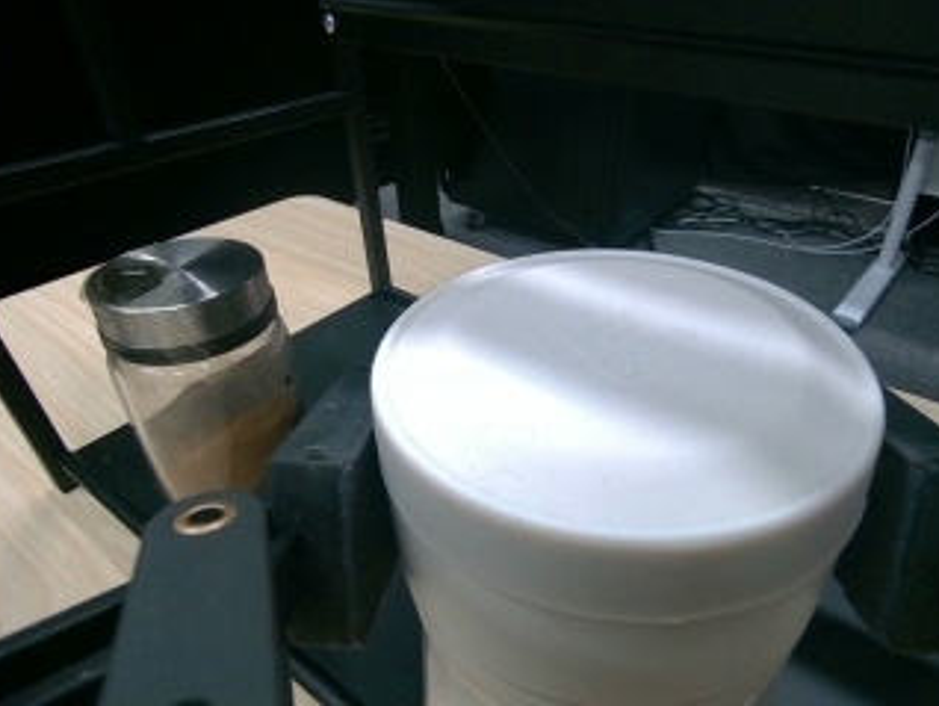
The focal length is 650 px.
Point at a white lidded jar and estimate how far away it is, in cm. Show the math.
Pixel: (627, 453)
Endpoints: (385, 478), (872, 478)
Apparent size = 872 - 385 = 487 px
True size ~ 5.1 cm
Distance = focal length * true size / apparent size = 650 * 5.1 / 487 = 6.8 cm
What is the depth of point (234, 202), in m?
0.980
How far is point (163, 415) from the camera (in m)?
0.243
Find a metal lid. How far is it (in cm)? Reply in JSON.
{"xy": [187, 302], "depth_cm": 22.4}
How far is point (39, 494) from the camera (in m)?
0.316
